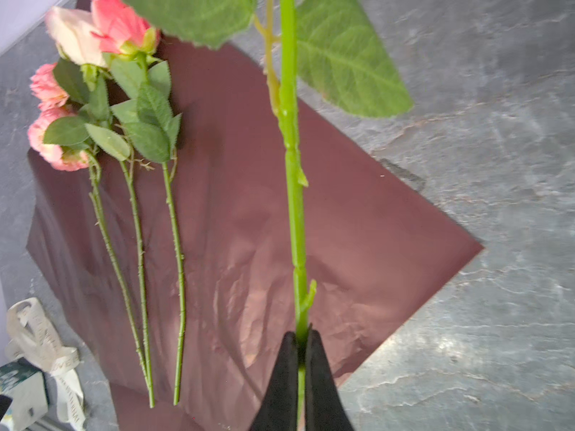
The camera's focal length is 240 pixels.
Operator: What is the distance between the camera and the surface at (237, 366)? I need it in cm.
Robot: Its depth is about 30.5 centimetres.
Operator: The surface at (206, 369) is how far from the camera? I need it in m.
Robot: Somewhere near 0.330 metres.
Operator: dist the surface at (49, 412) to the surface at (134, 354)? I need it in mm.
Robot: The distance is about 383 millimetres.
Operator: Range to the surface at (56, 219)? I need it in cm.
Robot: I'd estimate 45.3 centimetres.
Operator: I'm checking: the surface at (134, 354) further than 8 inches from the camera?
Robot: yes
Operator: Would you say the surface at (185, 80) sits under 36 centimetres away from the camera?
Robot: yes
